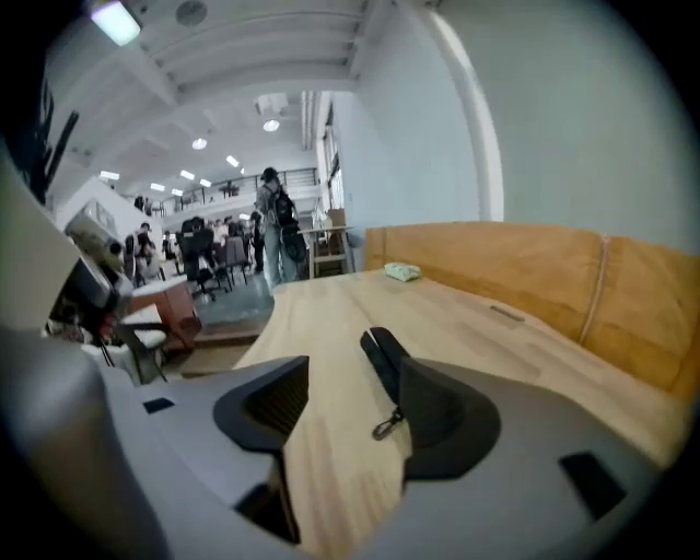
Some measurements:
Please determine how far apart the spot at pixel (491, 338) and the spot at pixel (353, 415) are. Use mm. Just the number.
338
Which one's further back, the spot at pixel (230, 264) or the case @ (382, 353)?
spot at pixel (230, 264)
Checking: how far is the spot at pixel (387, 207) from my camera right now (mm)? Just the number.
1207
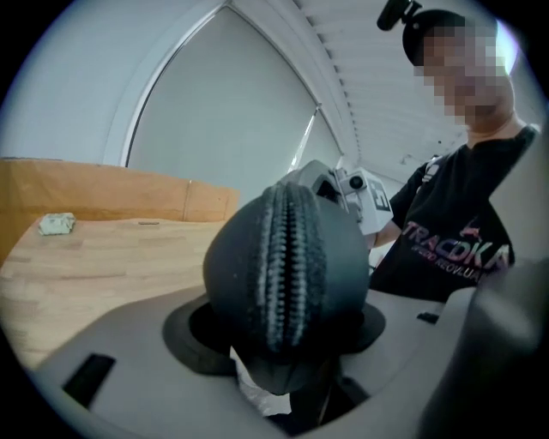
Please determine how far apart the spot at pixel (309, 103) and the spot at pixel (353, 134) are. Use mm. Just the number.
1512
Which one's further back, the spot at pixel (353, 134) or the spot at pixel (157, 208)?
spot at pixel (353, 134)
Checking: how far is the spot at pixel (309, 103) from my camera right now (mm)? Just the number.
1364
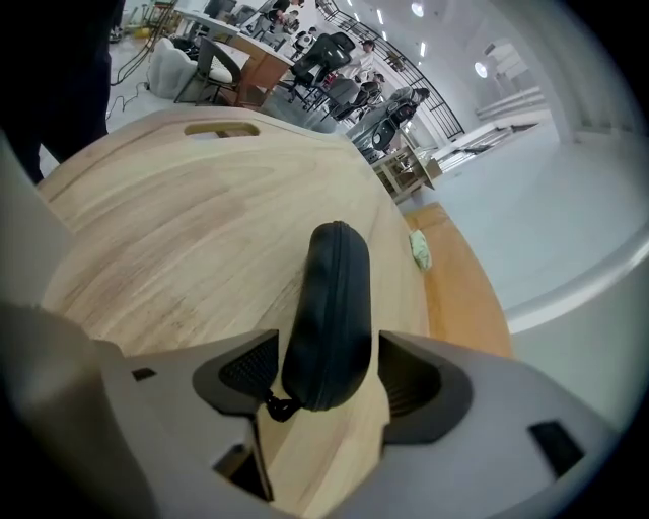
Please determine how far apart the spot at pixel (332, 213) and the case @ (331, 305) are. Use mm. Just the number.
175
Which one's further back, the spot at pixel (363, 194) or the case @ (331, 305)?
spot at pixel (363, 194)
Checking: how far is the spot at pixel (332, 213) from my camera right now (mm)? Just the number.
243
